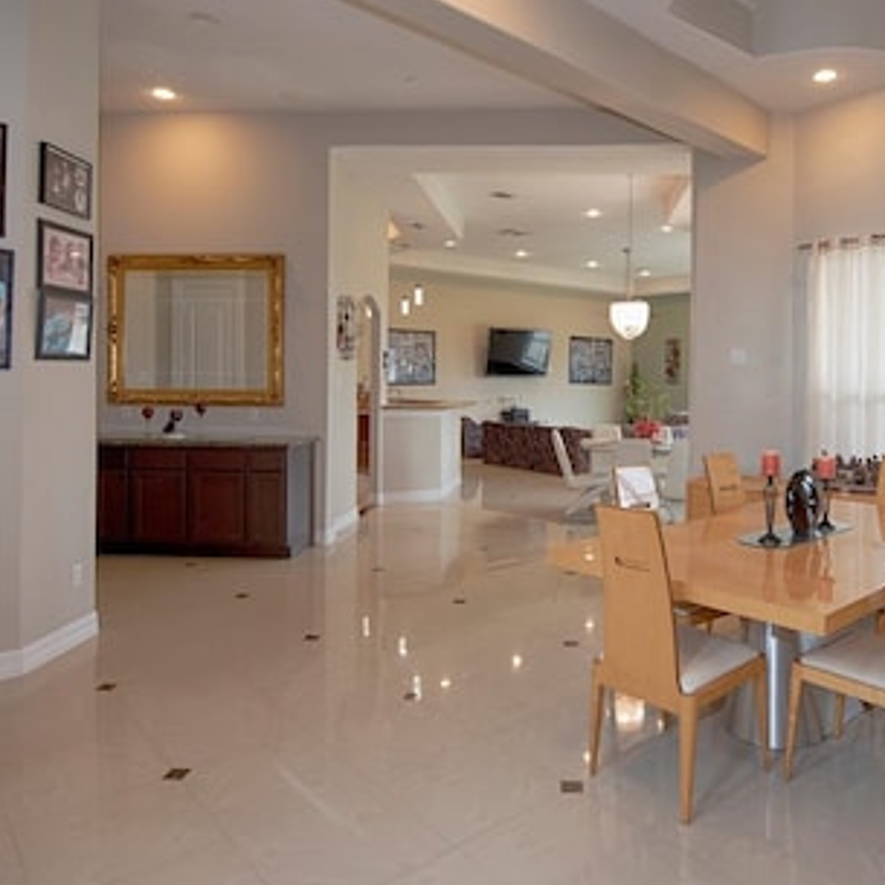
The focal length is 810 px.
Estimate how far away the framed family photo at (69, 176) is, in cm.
392.9
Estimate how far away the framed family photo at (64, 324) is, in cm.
394.0
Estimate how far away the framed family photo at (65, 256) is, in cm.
398.3
